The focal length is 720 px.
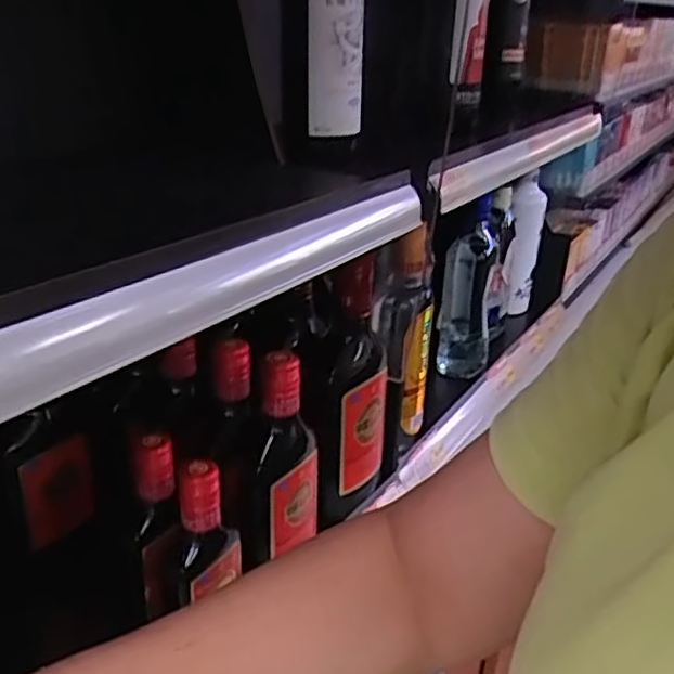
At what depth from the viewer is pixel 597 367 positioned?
0.881 ft

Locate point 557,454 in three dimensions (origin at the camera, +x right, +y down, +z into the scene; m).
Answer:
(0.084, 0.045, 0.276)

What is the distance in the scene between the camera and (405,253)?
2.292ft

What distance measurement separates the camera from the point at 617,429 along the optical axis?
259 millimetres

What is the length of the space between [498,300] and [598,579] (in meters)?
0.726

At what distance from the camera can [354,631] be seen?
33.3 centimetres

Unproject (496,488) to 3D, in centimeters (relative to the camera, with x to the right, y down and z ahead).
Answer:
(7.4, 7.0, 33.1)

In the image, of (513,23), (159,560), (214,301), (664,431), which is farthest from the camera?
(513,23)

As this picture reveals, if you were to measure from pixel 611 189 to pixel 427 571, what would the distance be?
4.301ft

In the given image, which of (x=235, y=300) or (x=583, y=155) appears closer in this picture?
(x=235, y=300)

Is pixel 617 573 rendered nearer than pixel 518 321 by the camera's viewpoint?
Yes

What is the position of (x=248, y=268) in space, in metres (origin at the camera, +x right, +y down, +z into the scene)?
(-0.052, -0.040, 0.421)

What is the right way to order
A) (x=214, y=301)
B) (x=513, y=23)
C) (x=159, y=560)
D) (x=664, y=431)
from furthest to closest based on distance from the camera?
(x=513, y=23) → (x=159, y=560) → (x=214, y=301) → (x=664, y=431)

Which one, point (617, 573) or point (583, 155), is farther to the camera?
point (583, 155)

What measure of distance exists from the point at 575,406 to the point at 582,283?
1098mm

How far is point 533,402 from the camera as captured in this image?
30.1 centimetres

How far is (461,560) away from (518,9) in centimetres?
91.8

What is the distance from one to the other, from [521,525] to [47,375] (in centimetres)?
21.7

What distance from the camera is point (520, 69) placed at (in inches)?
42.87

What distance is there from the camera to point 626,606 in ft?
0.716

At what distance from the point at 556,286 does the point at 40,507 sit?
0.907m

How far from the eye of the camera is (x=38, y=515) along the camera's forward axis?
1.786ft

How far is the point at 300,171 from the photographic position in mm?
656
